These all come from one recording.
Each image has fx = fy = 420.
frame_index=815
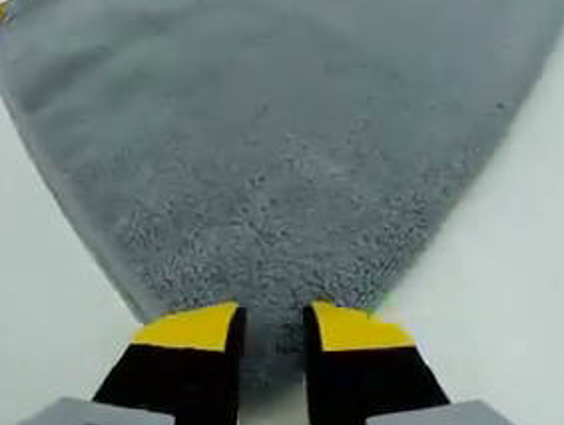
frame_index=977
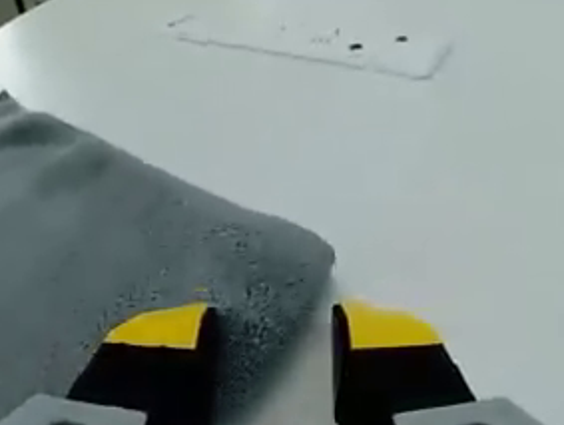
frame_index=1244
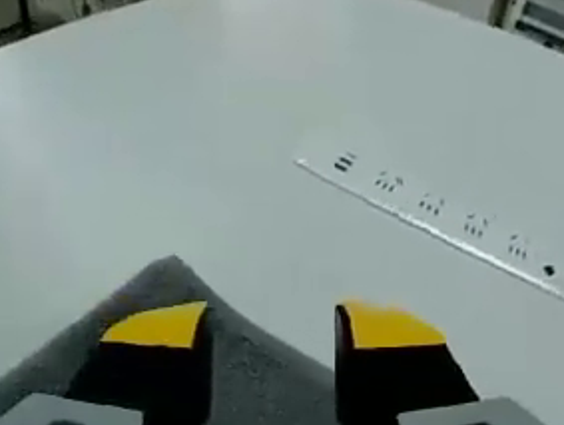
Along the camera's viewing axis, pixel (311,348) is 9.7 inches out.
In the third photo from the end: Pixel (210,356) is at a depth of 3.6 inches.
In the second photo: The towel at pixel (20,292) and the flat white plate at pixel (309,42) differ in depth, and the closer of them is the towel.
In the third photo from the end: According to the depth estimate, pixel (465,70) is 8.3 inches from the camera.
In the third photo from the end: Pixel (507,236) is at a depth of 6.2 inches.
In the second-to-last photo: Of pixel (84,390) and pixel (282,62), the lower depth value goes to pixel (84,390).
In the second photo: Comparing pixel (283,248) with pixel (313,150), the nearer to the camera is pixel (283,248).
